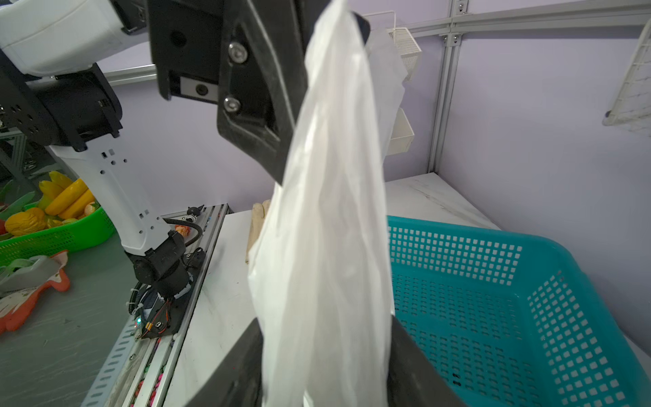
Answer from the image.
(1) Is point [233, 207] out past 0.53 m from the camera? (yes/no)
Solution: yes
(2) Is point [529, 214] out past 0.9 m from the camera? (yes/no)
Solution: no
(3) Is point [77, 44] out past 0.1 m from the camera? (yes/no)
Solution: yes
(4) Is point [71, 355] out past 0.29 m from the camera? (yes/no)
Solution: yes
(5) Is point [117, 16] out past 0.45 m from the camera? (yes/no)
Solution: no
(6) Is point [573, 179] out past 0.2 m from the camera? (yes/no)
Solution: yes
